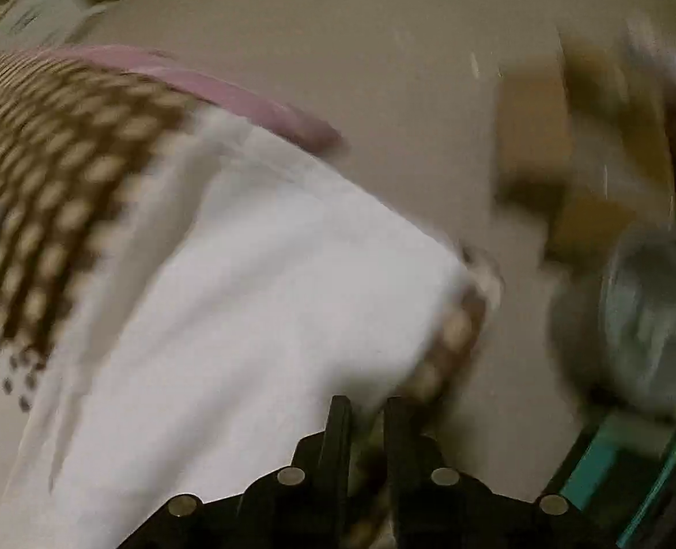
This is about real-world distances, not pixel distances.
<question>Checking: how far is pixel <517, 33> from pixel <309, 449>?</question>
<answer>32.2 inches.</answer>
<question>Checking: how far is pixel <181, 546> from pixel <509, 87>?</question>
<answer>26.9 inches.</answer>
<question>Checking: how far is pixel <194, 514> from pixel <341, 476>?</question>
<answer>1.5 inches.</answer>
